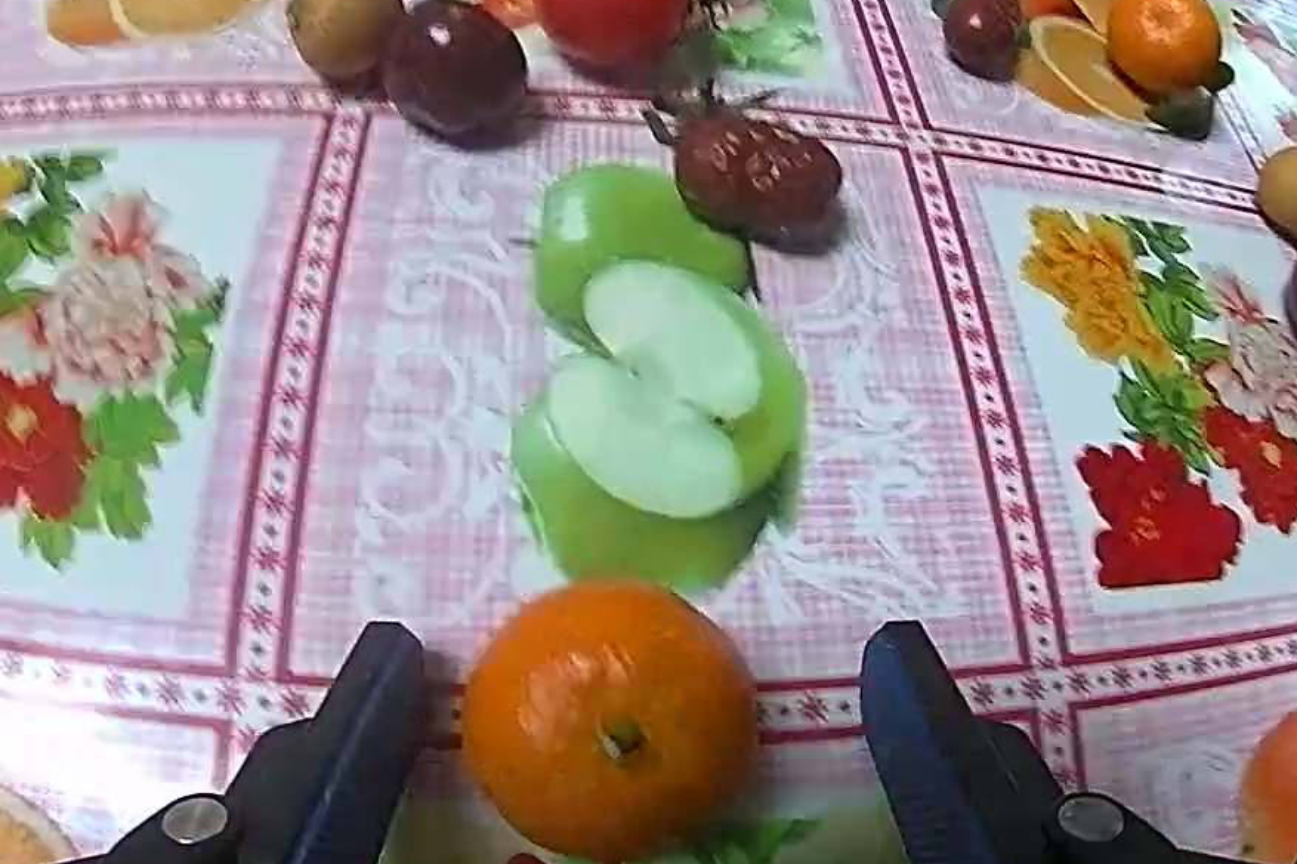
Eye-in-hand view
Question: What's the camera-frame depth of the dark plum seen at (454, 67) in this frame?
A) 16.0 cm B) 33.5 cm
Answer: A

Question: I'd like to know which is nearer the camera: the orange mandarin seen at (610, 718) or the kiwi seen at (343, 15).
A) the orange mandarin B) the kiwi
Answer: A

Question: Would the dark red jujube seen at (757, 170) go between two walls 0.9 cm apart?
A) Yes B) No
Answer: B

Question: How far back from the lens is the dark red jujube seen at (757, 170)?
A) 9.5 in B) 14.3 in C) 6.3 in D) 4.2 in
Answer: C

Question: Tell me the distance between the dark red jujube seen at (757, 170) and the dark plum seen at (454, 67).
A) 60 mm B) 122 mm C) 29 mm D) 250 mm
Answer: A

